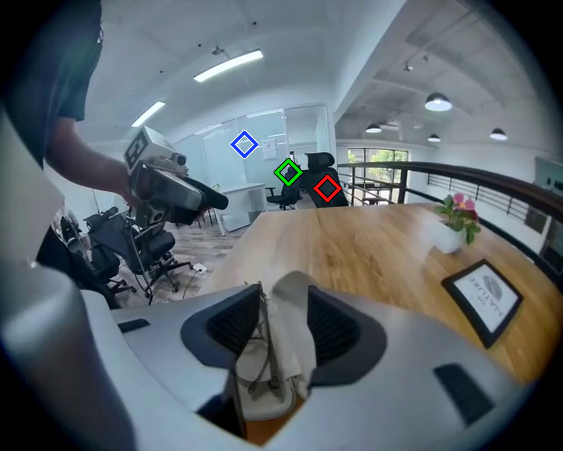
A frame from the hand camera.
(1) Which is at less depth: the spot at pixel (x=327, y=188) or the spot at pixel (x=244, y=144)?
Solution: For the spot at pixel (x=327, y=188) versus the spot at pixel (x=244, y=144), closer to the camera is the spot at pixel (x=327, y=188).
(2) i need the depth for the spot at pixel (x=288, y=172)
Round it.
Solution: The camera is separated from the spot at pixel (x=288, y=172) by 2.7m.
